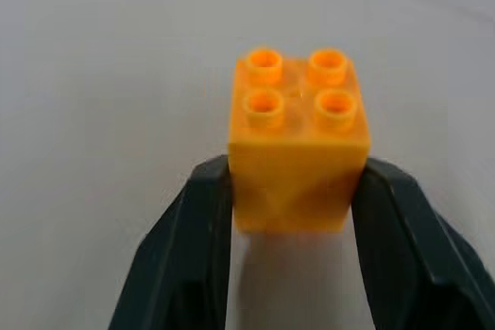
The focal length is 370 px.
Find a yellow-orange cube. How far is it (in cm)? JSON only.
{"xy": [298, 132], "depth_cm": 8.1}
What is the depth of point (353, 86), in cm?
9.1
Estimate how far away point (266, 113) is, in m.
0.079
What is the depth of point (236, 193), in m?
0.093
